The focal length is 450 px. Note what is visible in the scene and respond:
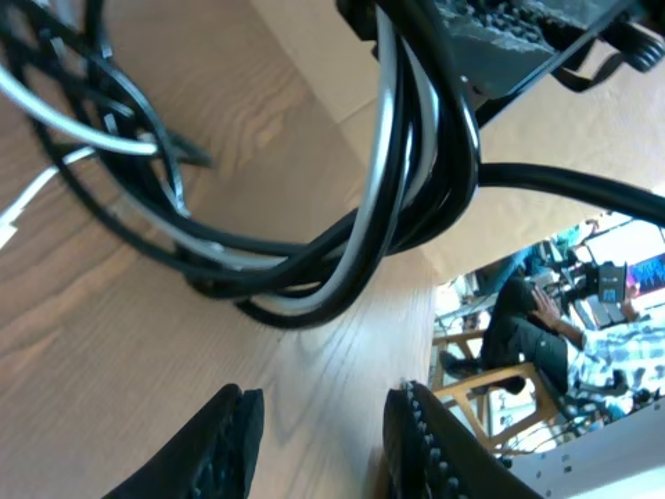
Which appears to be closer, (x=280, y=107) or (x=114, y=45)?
(x=114, y=45)

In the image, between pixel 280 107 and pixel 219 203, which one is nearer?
pixel 219 203

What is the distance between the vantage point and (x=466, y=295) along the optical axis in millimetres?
3344

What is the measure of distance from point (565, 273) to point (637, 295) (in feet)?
1.953

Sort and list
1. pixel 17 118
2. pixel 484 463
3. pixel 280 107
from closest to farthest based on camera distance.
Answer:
pixel 484 463
pixel 17 118
pixel 280 107

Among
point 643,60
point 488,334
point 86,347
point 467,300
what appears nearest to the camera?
point 643,60

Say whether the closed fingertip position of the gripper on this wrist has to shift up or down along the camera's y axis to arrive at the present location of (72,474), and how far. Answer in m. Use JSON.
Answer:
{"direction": "down", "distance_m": 0.109}

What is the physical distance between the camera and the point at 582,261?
2.551 meters

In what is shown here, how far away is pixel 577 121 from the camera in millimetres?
769

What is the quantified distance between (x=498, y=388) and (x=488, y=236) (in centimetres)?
157.7

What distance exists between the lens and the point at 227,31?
2.201ft

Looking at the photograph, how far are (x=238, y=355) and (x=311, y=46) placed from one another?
588mm

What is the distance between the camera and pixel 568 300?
2.318 m

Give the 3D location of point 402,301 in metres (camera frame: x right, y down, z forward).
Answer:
(0.121, 0.090, 0.786)

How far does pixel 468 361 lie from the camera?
7.258 ft

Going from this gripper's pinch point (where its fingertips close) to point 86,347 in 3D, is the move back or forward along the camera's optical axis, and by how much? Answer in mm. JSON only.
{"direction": "forward", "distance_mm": 223}

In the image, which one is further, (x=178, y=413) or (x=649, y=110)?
(x=649, y=110)

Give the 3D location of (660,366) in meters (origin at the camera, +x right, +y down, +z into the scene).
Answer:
(1.270, 0.455, 1.749)

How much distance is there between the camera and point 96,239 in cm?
35.9

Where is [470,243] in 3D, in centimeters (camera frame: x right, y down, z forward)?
(28.3, -1.3, 93.0)

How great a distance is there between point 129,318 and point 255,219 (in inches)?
8.49

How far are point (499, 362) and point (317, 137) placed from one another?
1623 mm

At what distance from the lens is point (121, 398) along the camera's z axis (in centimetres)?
32.4

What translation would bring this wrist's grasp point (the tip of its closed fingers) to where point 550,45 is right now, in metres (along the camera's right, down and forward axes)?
(0.055, -0.083, 0.014)

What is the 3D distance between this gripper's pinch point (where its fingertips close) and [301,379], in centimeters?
41.2

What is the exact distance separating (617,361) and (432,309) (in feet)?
4.459

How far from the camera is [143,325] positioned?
0.362 meters
